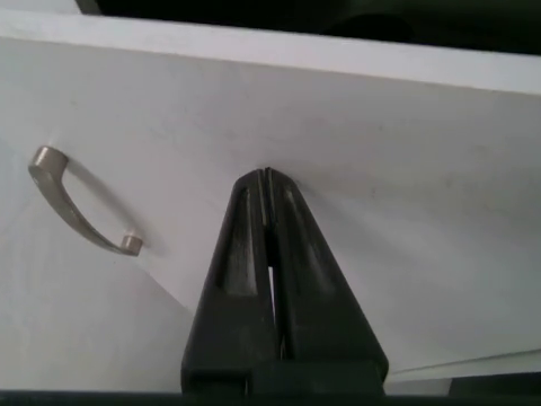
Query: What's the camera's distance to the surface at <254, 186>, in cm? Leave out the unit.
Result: 15.0
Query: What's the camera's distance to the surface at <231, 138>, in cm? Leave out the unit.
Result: 15.6
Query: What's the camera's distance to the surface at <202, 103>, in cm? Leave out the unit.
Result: 14.1
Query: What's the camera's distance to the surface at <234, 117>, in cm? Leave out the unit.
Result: 14.3
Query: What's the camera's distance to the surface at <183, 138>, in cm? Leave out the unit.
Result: 17.0
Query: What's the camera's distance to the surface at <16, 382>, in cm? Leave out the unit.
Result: 75.4
